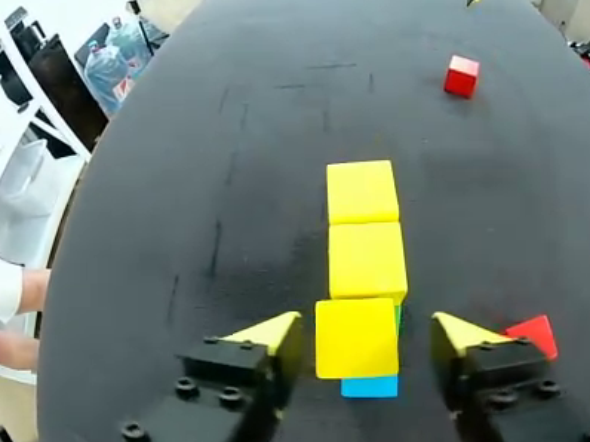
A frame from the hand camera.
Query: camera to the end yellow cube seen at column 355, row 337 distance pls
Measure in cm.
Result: Close to 10.7 cm.
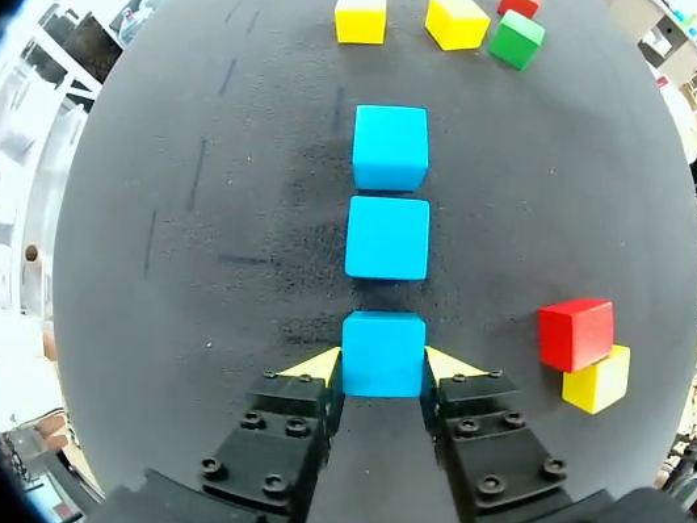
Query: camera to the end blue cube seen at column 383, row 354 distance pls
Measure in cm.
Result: Close to 9.6 cm.
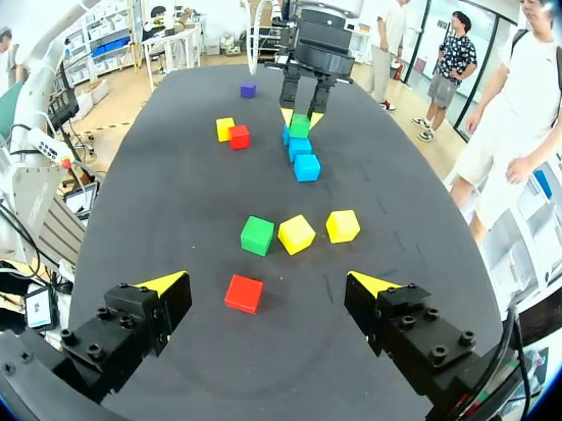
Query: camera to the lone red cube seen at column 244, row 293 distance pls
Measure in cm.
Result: Close to 19.4 cm.
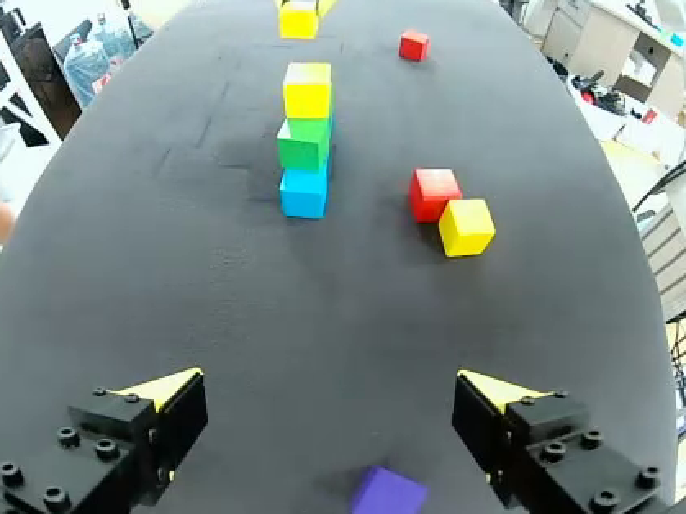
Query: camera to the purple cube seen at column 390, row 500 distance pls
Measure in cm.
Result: Close to 14.3 cm.
